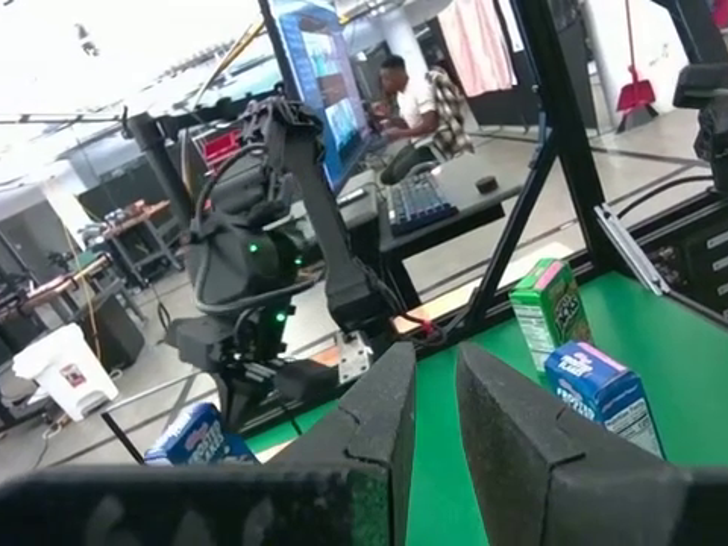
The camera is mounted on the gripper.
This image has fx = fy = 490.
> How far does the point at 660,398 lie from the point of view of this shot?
Roughly 18.7 inches.
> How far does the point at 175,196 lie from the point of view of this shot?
Roughly 44.1 inches.
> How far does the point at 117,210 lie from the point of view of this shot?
Roughly 185.2 inches.
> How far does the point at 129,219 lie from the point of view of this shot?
Roughly 187.4 inches.
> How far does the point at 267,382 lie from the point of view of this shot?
Roughly 19.1 inches.
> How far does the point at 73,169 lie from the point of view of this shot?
Roughly 176.5 inches.
